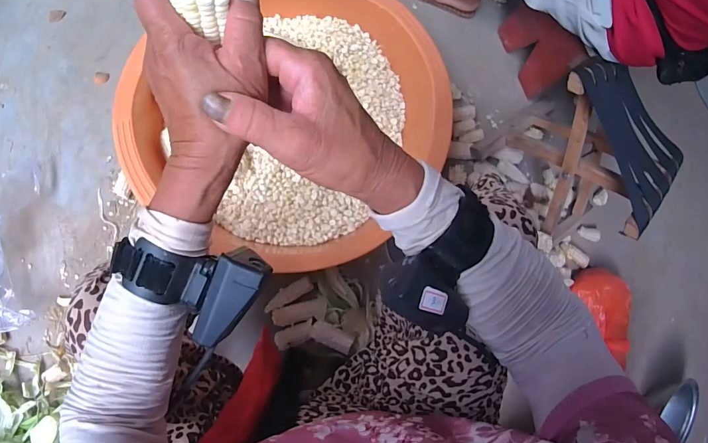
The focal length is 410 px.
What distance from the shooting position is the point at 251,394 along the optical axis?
1.299ft

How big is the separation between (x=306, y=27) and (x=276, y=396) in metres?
0.613

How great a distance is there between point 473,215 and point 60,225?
0.758 m

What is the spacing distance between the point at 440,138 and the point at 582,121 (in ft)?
0.853

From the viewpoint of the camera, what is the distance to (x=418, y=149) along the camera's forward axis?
0.654 metres

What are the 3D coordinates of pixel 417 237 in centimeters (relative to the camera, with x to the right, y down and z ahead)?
(4.3, 1.0, 26.9)

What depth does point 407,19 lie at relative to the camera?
1.978ft

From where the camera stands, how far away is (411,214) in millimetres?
254

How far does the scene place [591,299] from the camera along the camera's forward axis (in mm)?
778

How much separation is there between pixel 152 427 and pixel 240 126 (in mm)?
222

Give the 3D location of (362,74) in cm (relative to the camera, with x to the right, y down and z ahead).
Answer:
(2.2, -25.6, 68.8)

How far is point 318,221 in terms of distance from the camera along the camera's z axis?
2.053 feet

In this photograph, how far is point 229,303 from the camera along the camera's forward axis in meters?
0.248

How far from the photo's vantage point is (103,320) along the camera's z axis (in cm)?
22.4

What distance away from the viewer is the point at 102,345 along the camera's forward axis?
22.1cm

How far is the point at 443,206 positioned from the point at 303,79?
11.6cm

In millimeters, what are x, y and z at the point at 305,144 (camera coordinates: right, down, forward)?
(-25, -41, 213)

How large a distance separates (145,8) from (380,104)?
0.528 m
